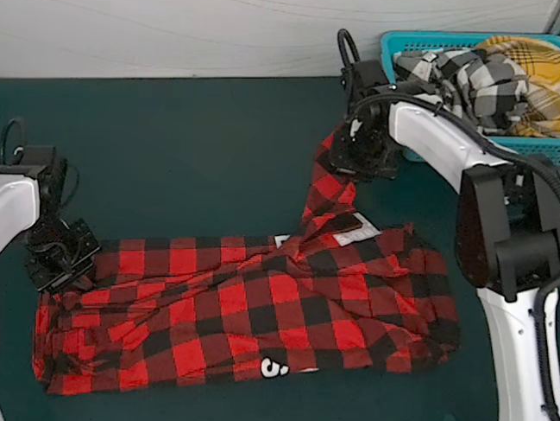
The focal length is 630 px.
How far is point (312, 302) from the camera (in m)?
0.908
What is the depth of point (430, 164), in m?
0.751
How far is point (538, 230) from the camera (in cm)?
63.6
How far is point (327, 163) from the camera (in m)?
0.981
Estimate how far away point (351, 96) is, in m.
0.915
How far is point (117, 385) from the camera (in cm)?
85.4
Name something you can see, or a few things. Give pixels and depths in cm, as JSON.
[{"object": "yellow plaid shirt", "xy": [558, 103], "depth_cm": 106.9}]
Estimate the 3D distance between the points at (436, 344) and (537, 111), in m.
0.462
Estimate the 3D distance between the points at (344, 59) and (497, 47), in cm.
39.6
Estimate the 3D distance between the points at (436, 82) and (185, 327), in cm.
63.8
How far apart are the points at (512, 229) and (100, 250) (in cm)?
50.7
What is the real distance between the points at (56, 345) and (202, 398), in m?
0.215
